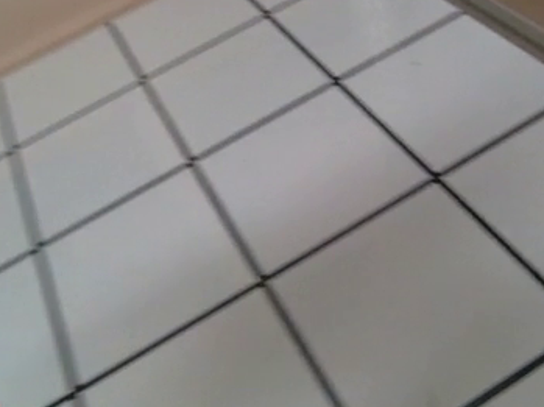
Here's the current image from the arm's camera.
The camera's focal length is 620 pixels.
So how far away from us is the spot at pixel x=421, y=268 in this picture? Measure in millimetres. Leave out the unit.
=> 278
camera to the spot at pixel x=519, y=334 distance pls
Measure in millimetres. Leave out the unit.
=> 247
Depth to the spot at pixel x=501, y=364, please. Measure in millimetres. Leave out the unit.
=> 242
How far is the spot at pixel x=44, y=306 from me, looking through this camera? Measure in millimetres. Leave out the unit.
=> 326
